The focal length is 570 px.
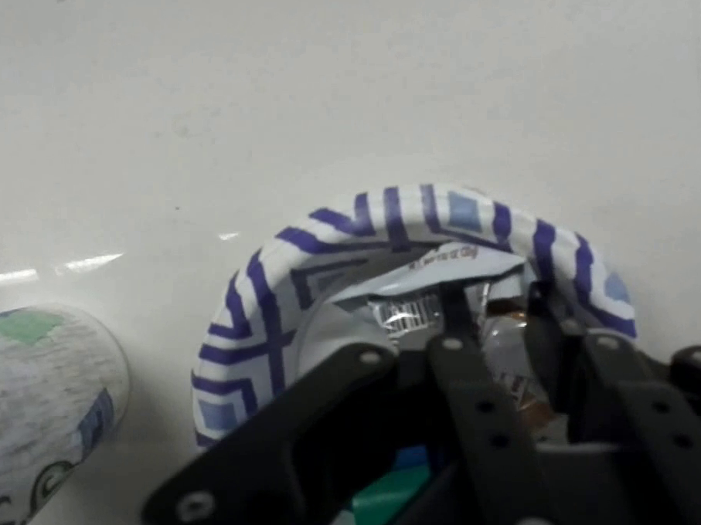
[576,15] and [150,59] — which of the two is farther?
[150,59]

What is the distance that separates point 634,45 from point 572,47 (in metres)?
0.020

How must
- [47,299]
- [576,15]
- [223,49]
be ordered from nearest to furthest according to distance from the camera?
[576,15] → [223,49] → [47,299]

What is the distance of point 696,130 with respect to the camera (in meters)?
0.179

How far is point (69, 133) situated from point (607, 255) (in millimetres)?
197

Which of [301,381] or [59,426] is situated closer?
[301,381]

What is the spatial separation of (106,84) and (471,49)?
129 millimetres

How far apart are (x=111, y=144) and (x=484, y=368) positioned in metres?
0.163

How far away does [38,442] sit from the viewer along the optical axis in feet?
0.565

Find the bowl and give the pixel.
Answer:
(234,363)

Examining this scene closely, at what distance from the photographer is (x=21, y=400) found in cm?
17.2

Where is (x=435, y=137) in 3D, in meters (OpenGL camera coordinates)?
(0.029, 0.043, -0.193)

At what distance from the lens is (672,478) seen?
75 millimetres

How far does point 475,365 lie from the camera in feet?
0.383

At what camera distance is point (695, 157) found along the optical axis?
0.181m

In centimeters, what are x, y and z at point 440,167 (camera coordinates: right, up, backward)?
(3.2, 3.3, -19.5)

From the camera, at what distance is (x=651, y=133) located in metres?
0.182

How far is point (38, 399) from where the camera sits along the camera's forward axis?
0.583ft
